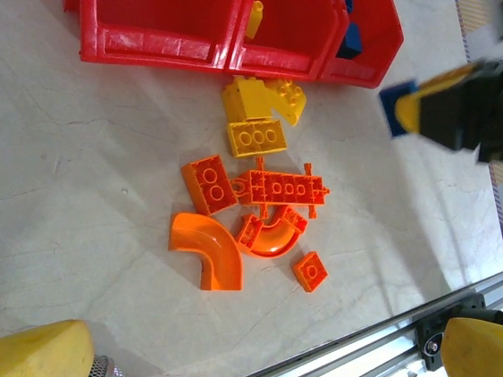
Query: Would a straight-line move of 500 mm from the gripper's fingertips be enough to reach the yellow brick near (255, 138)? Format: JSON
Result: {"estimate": true}
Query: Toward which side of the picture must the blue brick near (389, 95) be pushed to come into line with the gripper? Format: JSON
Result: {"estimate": "left"}
